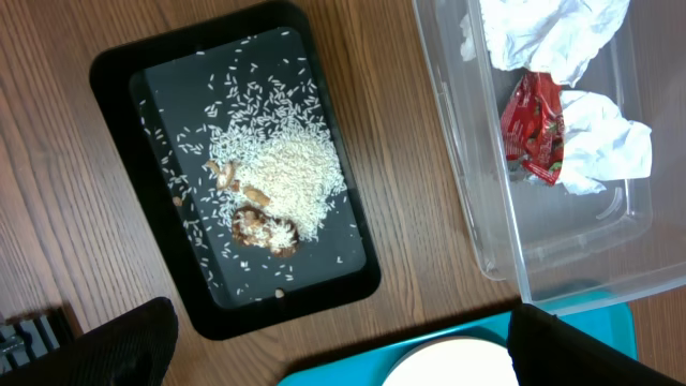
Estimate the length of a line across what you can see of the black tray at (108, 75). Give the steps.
Actual size: about 28.0 cm
Opposite edges: (191, 27), (280, 322)
Size in pixels = sqrt((280 - 191)^2 + (322 - 27)^2) = 308 px
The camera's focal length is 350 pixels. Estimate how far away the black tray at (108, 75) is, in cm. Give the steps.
Depth = focal length * actual size / size in pixels = 350 * 28.0 / 308 = 31.8 cm
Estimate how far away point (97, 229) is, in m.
0.343
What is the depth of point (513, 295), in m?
0.385
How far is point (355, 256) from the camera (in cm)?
36.2
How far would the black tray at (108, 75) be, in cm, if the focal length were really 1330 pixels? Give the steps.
Depth = focal length * actual size / size in pixels = 1330 * 28.0 / 308 = 120.9 cm
